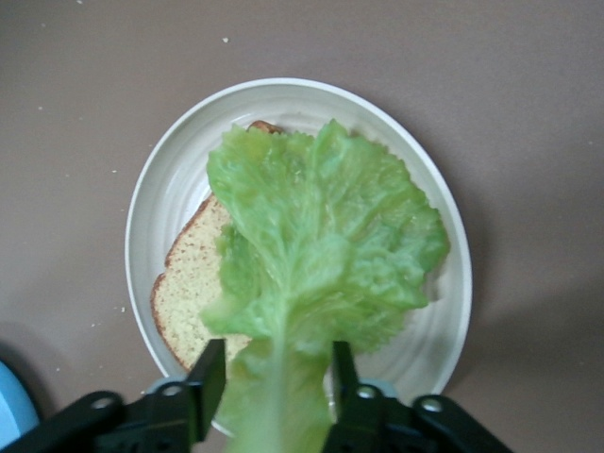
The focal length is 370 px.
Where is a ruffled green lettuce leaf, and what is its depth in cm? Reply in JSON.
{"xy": [321, 241], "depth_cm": 16.2}
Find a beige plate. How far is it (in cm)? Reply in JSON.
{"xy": [162, 189], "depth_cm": 22.6}
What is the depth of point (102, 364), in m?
0.291
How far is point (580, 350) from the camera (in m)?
0.160
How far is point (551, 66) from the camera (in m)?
0.157
